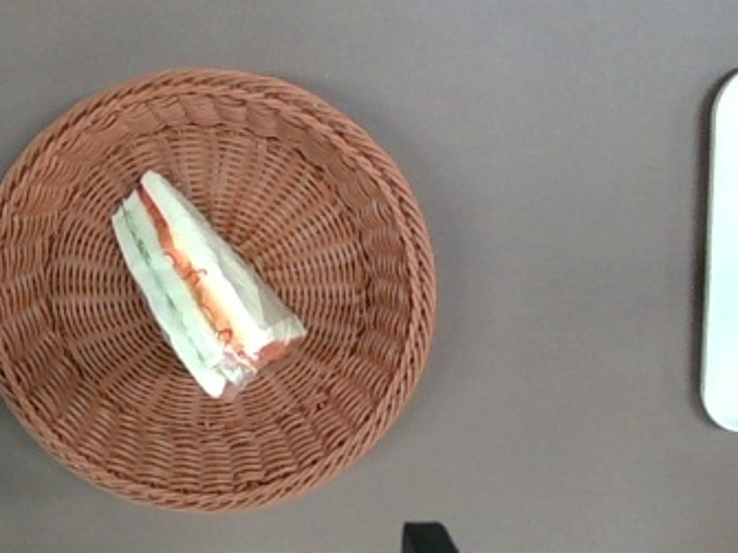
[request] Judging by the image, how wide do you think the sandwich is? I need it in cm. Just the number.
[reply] 6.1
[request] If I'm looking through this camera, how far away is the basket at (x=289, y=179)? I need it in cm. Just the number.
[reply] 56.7
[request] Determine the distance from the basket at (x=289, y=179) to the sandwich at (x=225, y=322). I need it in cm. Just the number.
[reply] 12.0
